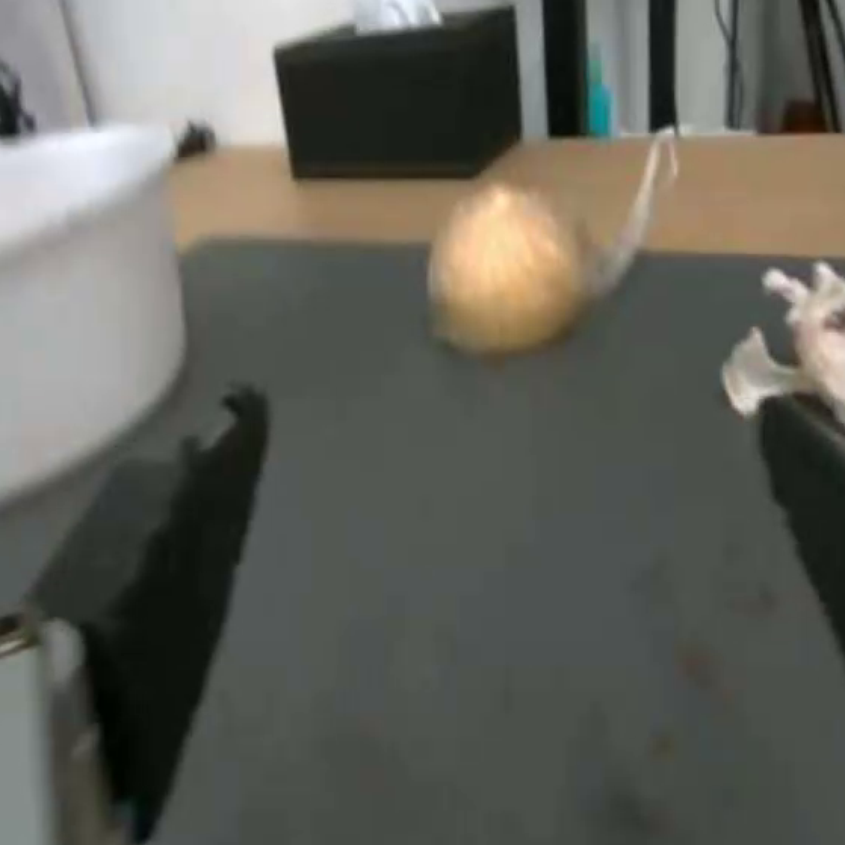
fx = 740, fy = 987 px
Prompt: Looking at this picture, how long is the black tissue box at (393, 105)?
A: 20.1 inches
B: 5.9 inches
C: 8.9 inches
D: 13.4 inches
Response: C

